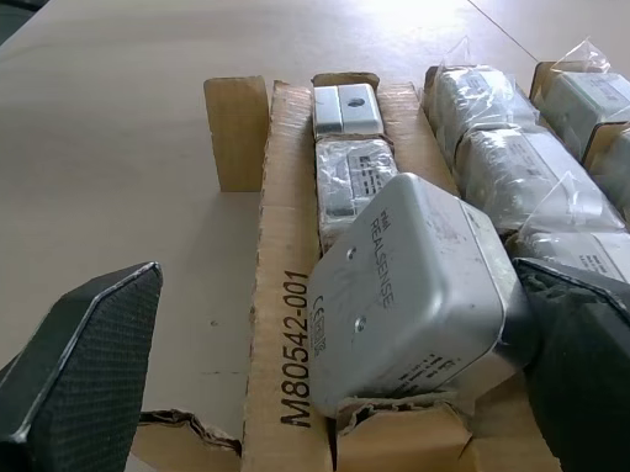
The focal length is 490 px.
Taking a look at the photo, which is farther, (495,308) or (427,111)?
(427,111)

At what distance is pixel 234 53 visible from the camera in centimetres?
33.9

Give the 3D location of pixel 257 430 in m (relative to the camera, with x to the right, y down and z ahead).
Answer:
(-0.011, 0.037, 0.091)

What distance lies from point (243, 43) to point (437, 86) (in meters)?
0.209

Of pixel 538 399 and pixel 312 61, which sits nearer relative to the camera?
pixel 538 399

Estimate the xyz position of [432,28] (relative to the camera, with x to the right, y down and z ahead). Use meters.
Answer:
(0.086, -0.152, 0.365)

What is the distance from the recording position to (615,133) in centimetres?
15.7

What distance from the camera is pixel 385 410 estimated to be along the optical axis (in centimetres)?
8.6

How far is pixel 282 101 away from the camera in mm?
196

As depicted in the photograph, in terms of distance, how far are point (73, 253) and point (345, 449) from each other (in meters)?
0.141

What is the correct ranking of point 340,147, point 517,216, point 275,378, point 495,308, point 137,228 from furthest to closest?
point 137,228 > point 340,147 > point 517,216 > point 275,378 > point 495,308

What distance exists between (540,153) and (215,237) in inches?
4.61

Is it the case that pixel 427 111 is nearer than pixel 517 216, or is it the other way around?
pixel 517 216

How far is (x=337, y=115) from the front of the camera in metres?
0.172

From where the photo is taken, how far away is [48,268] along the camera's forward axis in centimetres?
17.9

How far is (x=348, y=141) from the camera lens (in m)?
0.160

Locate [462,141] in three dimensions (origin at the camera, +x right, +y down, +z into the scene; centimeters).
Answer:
(4.7, -3.0, 15.9)

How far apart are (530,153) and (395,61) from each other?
20.0 centimetres

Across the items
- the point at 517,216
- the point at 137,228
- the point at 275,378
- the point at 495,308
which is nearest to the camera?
the point at 495,308

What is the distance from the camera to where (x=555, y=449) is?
0.081 metres

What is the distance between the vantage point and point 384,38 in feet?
1.160

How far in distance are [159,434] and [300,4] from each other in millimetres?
415
